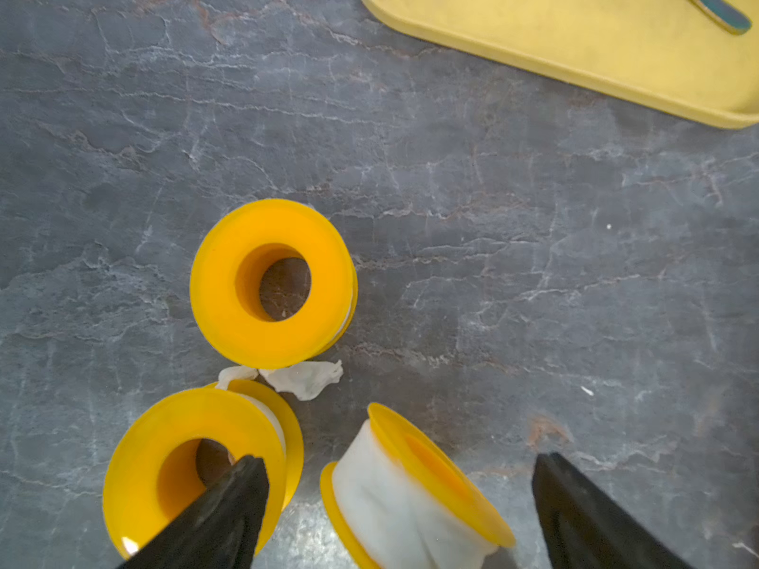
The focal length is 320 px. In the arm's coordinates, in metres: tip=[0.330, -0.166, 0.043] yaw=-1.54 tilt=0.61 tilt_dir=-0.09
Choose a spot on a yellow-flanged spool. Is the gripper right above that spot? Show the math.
Yellow-flanged spool: at (153, 482)
Spot straight below the gripper: (399, 467)
Error right in the image ≈ -0.080 m
Error up in the image ≈ -0.008 m
Image right, in the arm's axes = (cos(yaw), sin(yaw)) = (cos(-1.54), sin(-1.54)) = (0.031, -1.000)
Image up, in the arm's axes = (-sin(yaw), cos(yaw)) = (1.000, 0.031)
Move = error right × image right + error up × image up = -0.080 × (0.031, -1.000) + (-0.008) × (1.000, 0.031) = (-0.010, 0.080) m
Target = tip + move = (0.330, -0.166) + (-0.010, 0.080) = (0.320, -0.086) m
Length of the move = √((-0.010)² + 0.080²) = 0.081 m
Lined up (within 0.02 m)? 0.081 ≥ 0.02, so no
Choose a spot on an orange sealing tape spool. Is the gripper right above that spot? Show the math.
Orange sealing tape spool: at (273, 230)
Spot straight below the gripper: (399, 467)
Error right in the image ≈ -0.044 m
Error up in the image ≈ 0.073 m
Image right, in the arm's axes = (cos(yaw), sin(yaw)) = (cos(-1.54), sin(-1.54)) = (0.031, -1.000)
Image up, in the arm's axes = (-sin(yaw), cos(yaw)) = (1.000, 0.031)
Move = error right × image right + error up × image up = -0.044 × (0.031, -1.000) + 0.073 × (1.000, 0.031) = (0.072, 0.046) m
Target = tip + move = (0.330, -0.166) + (0.072, 0.046) = (0.402, -0.120) m
Length of the move = √(0.072² + 0.046²) = 0.085 m
Lined up (within 0.02 m)? 0.085 ≥ 0.02, so no
